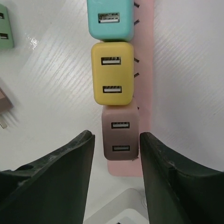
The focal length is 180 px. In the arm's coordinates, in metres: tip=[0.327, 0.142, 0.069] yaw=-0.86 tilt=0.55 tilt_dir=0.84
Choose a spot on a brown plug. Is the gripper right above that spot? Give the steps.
Brown plug: pixel (119, 133)
Going straight down, the gripper lands at: (116, 133)
Gap right in the picture ≈ 0.004 m
Gap up in the picture ≈ 0.010 m
Picture right, in the arm's axes = (cos(yaw), sin(yaw)) = (cos(-0.86), sin(-0.86)) = (0.652, -0.758)
Picture up, in the arm's axes = (-sin(yaw), cos(yaw)) = (0.758, 0.652)
Move = gap right × picture right + gap up × picture up = 0.004 × (0.652, -0.758) + 0.010 × (0.758, 0.652) = (0.010, 0.003) m
Target = tip + move = (0.327, 0.142) + (0.010, 0.003) = (0.337, 0.145) m
Distance to move = √(0.010² + 0.003²) = 0.010 m
Lined up (within 0.02 m)? 0.010 < 0.02, so yes
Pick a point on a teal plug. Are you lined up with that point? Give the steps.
Teal plug: pixel (111, 18)
Going straight down, the gripper lands at: (116, 133)
Gap right in the picture ≈ -0.002 m
Gap up in the picture ≈ 0.082 m
Picture right, in the arm's axes = (cos(yaw), sin(yaw)) = (cos(-0.86), sin(-0.86)) = (0.652, -0.758)
Picture up, in the arm's axes = (-sin(yaw), cos(yaw)) = (0.758, 0.652)
Move = gap right × picture right + gap up × picture up = -0.002 × (0.652, -0.758) + 0.082 × (0.758, 0.652) = (0.061, 0.055) m
Target = tip + move = (0.327, 0.142) + (0.061, 0.055) = (0.388, 0.197) m
Distance to move = √(0.061² + 0.055²) = 0.082 m
Lined up (within 0.02 m)? 0.082 ≥ 0.02, so no
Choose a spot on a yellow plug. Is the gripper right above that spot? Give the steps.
Yellow plug: pixel (113, 73)
Going straight down, the gripper lands at: (116, 133)
Gap right in the picture ≈ 0.000 m
Gap up in the picture ≈ 0.052 m
Picture right, in the arm's axes = (cos(yaw), sin(yaw)) = (cos(-0.86), sin(-0.86)) = (0.652, -0.758)
Picture up, in the arm's axes = (-sin(yaw), cos(yaw)) = (0.758, 0.652)
Move = gap right × picture right + gap up × picture up = 0.000 × (0.652, -0.758) + 0.052 × (0.758, 0.652) = (0.039, 0.034) m
Target = tip + move = (0.327, 0.142) + (0.039, 0.034) = (0.366, 0.176) m
Distance to move = √(0.039² + 0.034²) = 0.052 m
Lined up (within 0.02 m)? 0.052 ≥ 0.02, so no
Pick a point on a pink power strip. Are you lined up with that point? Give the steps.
Pink power strip: pixel (145, 56)
Going straight down, the gripper lands at: (116, 133)
Gap right in the picture ≈ 0.022 m
Gap up in the picture ≈ 0.060 m
Picture right, in the arm's axes = (cos(yaw), sin(yaw)) = (cos(-0.86), sin(-0.86)) = (0.652, -0.758)
Picture up, in the arm's axes = (-sin(yaw), cos(yaw)) = (0.758, 0.652)
Move = gap right × picture right + gap up × picture up = 0.022 × (0.652, -0.758) + 0.060 × (0.758, 0.652) = (0.060, 0.022) m
Target = tip + move = (0.327, 0.142) + (0.060, 0.022) = (0.387, 0.164) m
Distance to move = √(0.060² + 0.022²) = 0.064 m
Lined up (within 0.02 m)? 0.064 ≥ 0.02, so no
